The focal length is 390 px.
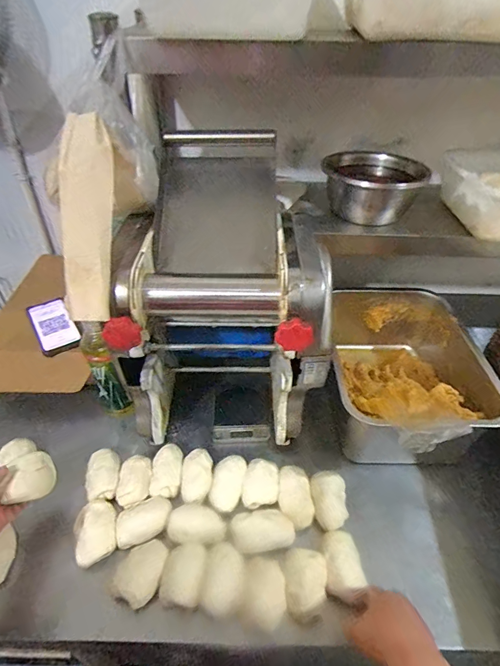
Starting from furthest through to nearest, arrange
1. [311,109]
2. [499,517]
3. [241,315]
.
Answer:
[311,109], [499,517], [241,315]

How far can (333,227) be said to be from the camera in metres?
0.715

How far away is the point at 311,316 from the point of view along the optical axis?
0.487m

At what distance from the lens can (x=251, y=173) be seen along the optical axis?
0.670m

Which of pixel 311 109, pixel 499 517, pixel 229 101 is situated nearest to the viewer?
pixel 499 517

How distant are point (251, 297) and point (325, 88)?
492 mm

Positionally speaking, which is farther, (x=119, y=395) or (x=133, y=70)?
(x=119, y=395)

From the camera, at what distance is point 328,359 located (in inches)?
21.24

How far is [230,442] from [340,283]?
38.0 cm

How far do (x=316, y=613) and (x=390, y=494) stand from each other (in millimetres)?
216

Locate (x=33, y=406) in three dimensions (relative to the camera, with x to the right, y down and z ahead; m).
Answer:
(-0.398, 0.134, 0.713)

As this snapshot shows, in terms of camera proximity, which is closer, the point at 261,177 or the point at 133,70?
the point at 133,70

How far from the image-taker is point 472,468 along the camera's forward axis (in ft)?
2.181

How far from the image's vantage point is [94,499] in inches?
23.71

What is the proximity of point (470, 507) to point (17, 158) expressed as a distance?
113.7 centimetres

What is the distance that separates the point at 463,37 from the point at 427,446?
1.716 feet

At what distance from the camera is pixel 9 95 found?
2.429 feet

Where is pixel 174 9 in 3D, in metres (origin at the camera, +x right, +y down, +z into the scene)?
(-0.106, -0.459, 0.550)

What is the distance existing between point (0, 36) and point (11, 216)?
50.6cm

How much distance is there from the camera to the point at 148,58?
52.1cm

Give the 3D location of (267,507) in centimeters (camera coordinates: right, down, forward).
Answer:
(2.7, 27.2, 60.5)

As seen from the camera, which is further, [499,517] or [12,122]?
[12,122]

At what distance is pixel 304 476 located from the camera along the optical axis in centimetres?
63.6
